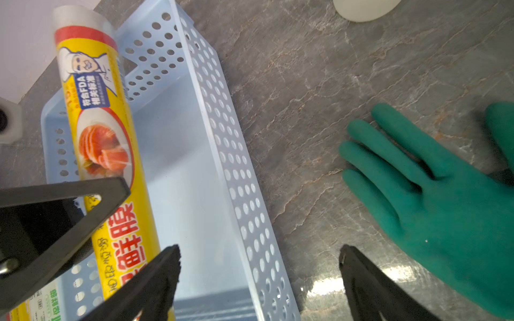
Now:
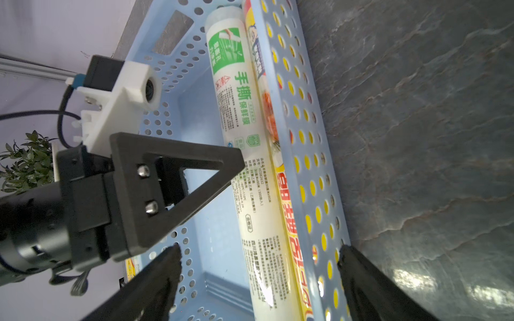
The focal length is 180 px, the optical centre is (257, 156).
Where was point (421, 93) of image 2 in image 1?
[277, 131]
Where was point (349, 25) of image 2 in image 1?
[237, 95]
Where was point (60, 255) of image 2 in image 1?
moved
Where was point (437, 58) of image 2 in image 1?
[280, 113]
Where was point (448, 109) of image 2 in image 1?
[289, 138]
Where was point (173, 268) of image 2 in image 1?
on the gripper
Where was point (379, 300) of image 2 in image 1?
on the gripper
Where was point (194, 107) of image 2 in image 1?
hidden
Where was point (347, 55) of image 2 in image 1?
[239, 112]
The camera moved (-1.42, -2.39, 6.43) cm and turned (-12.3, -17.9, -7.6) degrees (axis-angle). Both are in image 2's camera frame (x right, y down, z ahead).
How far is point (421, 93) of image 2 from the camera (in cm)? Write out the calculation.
In image 1: (277, 131)
Lens distortion: small
Corrected for the turn = (277, 131) rotated by (12.3, 17.9, 7.6) degrees = (348, 93)
Shift in x = 348 - 421 = -73 px
Pixels from centre = 348 - 257 = 91 px
Depth = (focal length * move right - pixels from centre * move ahead) / shift = (180 * (-1.42) - 91 * 6.43) / (-73) = (-255.6 - 585.13) / (-73) = -840.73 / (-73) = 11.5 cm
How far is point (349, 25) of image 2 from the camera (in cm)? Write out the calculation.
In image 1: (237, 95)
Lens distortion: small, but non-square pixels can throw off triangulation
Depth: about 13.6 cm
